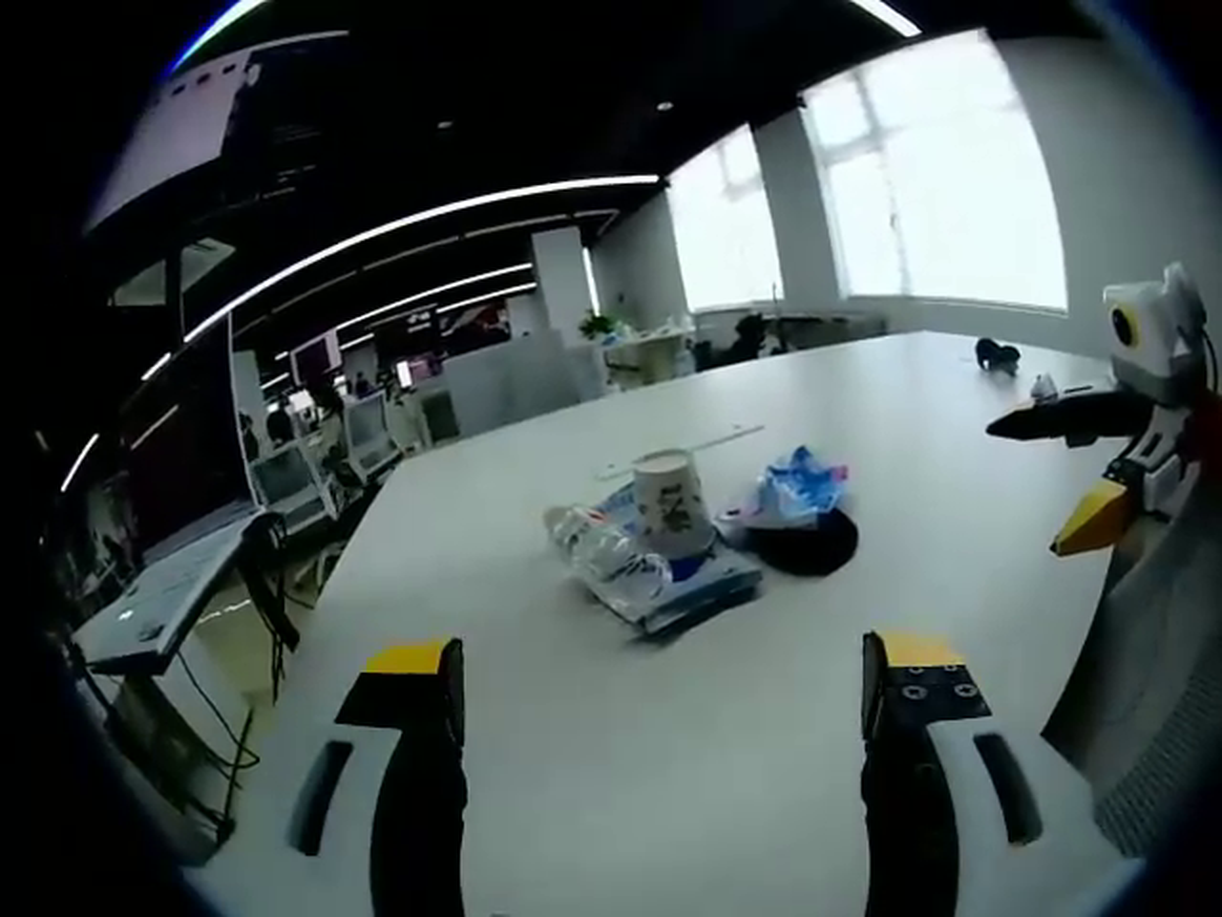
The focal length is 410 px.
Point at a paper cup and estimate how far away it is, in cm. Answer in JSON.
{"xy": [671, 503], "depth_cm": 33.2}
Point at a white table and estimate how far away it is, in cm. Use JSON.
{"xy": [573, 784], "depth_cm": 17.5}
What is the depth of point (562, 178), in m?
3.42
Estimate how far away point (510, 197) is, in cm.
347.3
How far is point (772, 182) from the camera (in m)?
2.56
